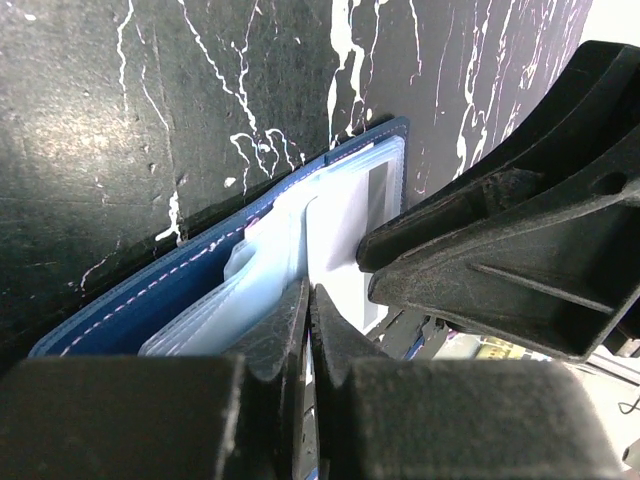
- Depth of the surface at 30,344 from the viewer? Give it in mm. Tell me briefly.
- The z-distance from the camera to the surface at 30,344 is 79mm.
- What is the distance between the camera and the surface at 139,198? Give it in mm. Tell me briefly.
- From the viewpoint of this photo, the surface at 139,198 is 88mm away.
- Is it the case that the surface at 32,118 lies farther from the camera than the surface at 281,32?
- no
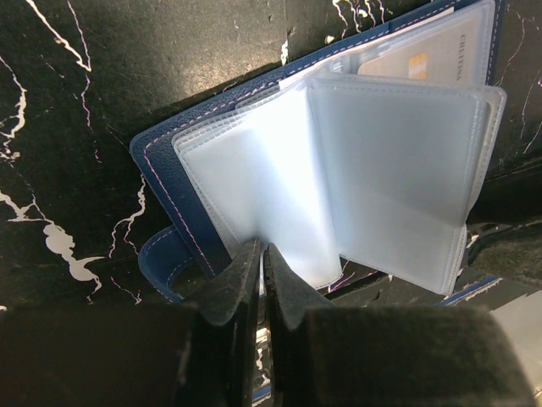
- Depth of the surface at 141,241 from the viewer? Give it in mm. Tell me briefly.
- The z-distance from the camera to the surface at 141,241 is 130mm.
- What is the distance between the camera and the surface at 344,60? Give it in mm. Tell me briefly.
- From the viewpoint of this photo, the surface at 344,60 is 119mm away.
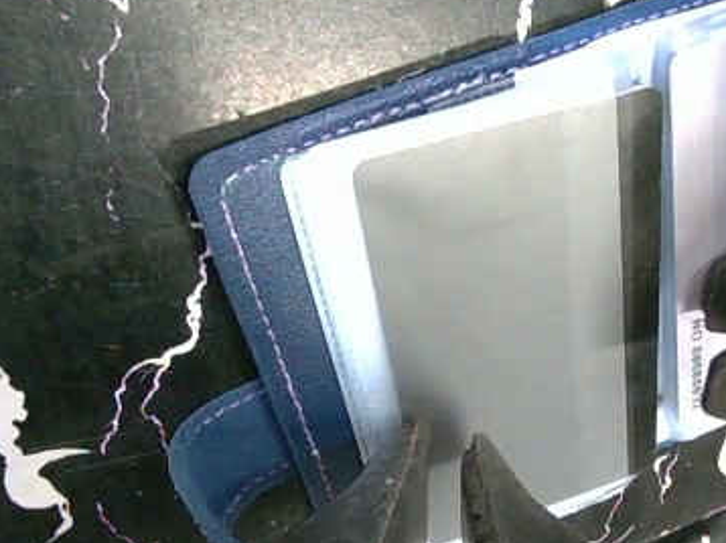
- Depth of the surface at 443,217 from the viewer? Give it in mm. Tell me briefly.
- The z-distance from the camera to the surface at 443,217 is 134mm.
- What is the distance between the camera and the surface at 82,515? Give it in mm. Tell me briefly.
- From the viewpoint of this photo, the surface at 82,515 is 136mm away.
